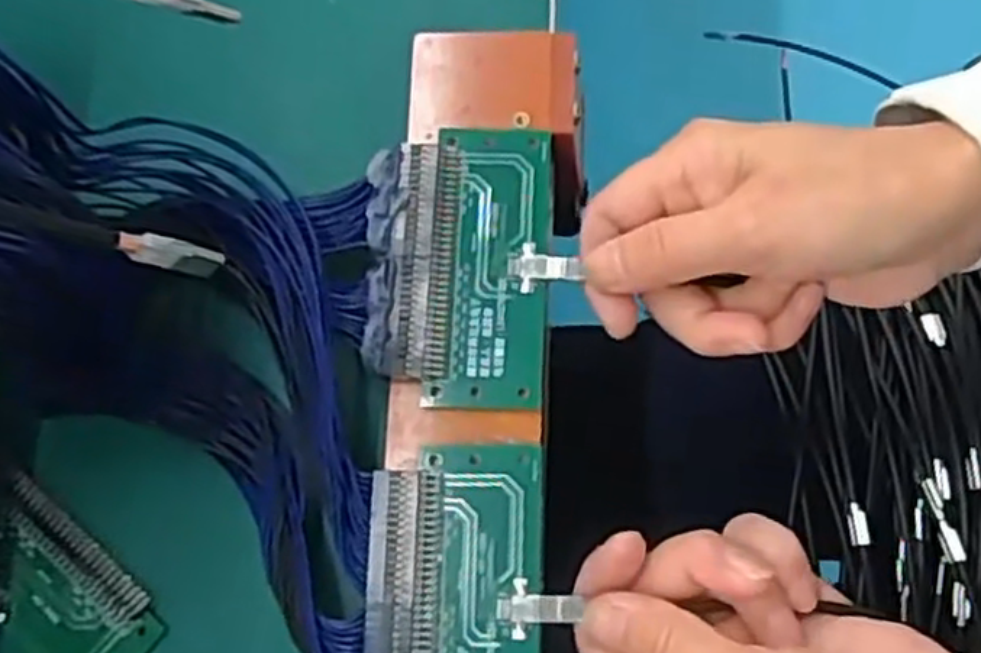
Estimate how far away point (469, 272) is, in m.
0.320
